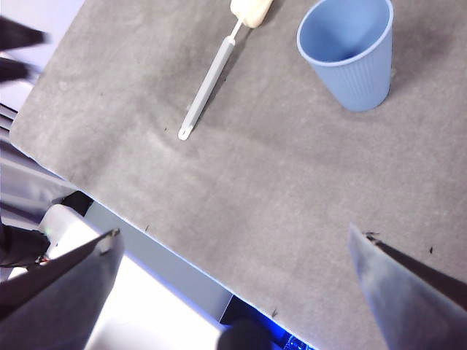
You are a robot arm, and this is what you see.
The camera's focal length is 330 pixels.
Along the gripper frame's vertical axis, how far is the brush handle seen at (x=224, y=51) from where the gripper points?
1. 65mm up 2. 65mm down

1. 65mm up

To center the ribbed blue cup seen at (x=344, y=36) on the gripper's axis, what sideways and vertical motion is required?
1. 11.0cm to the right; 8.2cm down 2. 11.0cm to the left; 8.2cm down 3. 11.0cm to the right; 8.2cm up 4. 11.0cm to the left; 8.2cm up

3. 11.0cm to the right; 8.2cm up

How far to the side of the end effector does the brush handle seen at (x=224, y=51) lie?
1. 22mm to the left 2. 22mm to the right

1. 22mm to the left

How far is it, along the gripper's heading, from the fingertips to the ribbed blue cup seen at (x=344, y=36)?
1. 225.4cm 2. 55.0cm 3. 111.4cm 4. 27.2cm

4. 27.2cm

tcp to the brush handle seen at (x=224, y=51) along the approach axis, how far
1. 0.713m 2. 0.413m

2. 0.413m

